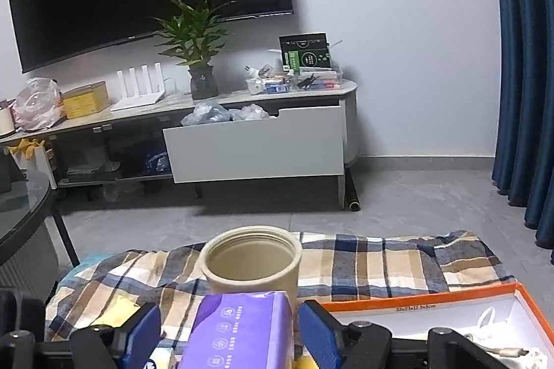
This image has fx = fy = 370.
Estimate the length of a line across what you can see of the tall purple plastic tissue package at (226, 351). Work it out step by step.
Real size ~ 7.2 cm
Edge pixels: (183, 351), (292, 351)
Size in pixels = 292 - 183 = 109 px
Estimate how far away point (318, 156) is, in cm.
118.5
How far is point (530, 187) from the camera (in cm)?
108.4
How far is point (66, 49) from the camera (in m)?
1.57
